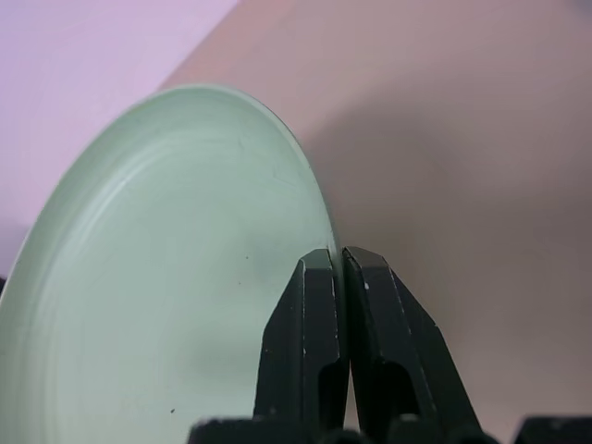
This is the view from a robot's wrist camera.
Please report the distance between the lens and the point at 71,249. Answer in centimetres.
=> 19.9 cm
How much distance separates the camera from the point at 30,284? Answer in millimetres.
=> 197 mm
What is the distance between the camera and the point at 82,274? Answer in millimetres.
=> 193 mm
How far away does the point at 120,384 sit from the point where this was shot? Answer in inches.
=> 6.2 in
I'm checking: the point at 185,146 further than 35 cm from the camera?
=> no
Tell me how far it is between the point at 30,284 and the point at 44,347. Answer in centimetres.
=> 3.5 cm
